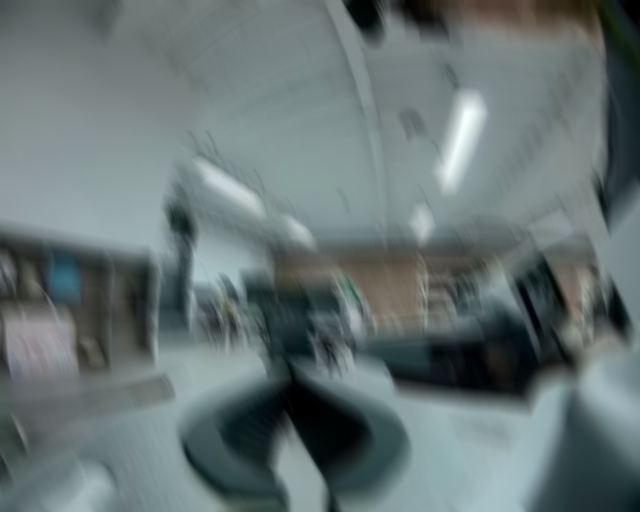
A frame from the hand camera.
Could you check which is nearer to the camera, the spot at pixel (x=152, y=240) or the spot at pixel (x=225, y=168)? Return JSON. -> {"value": "spot at pixel (x=152, y=240)"}
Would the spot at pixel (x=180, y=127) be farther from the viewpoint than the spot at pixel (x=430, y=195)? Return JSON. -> {"value": false}
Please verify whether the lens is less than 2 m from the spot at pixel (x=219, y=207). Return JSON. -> {"value": false}
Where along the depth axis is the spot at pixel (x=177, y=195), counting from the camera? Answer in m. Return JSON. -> {"value_m": 2.29}
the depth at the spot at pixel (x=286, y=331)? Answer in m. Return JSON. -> {"value_m": 1.49}
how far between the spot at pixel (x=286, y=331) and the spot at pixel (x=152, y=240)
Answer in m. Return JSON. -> {"value_m": 1.24}
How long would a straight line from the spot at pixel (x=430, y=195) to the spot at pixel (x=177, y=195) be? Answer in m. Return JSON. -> {"value_m": 3.99}
